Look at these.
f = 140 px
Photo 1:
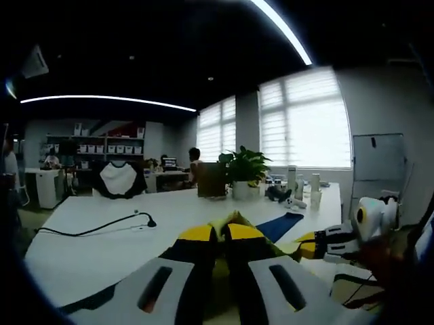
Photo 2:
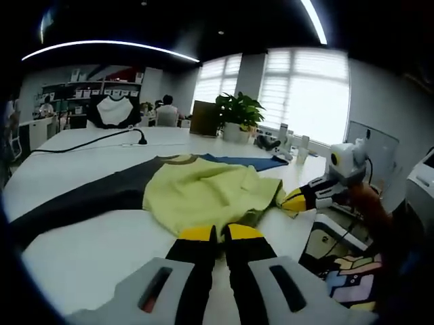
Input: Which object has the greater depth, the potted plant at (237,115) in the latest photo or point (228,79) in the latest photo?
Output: Point (228,79) in the latest photo is the more distant one.
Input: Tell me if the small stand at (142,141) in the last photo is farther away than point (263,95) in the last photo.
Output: No
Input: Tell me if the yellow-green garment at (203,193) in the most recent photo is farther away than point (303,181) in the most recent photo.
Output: No
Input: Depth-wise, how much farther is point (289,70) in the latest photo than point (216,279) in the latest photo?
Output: My estimate is 194.8cm.
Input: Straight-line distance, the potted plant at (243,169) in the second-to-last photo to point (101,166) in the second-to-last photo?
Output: It's about 108.7cm.
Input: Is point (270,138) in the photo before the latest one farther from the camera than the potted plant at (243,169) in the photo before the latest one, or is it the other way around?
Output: point (270,138) in the photo before the latest one
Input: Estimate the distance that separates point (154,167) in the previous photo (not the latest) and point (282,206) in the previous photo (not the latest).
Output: It comes to 296.0cm.
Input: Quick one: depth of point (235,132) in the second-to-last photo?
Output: Close to 324.7cm.
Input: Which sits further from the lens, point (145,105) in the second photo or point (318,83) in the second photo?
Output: Point (145,105) in the second photo.
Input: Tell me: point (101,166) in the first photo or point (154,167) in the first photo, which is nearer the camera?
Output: Point (101,166) in the first photo is closest.
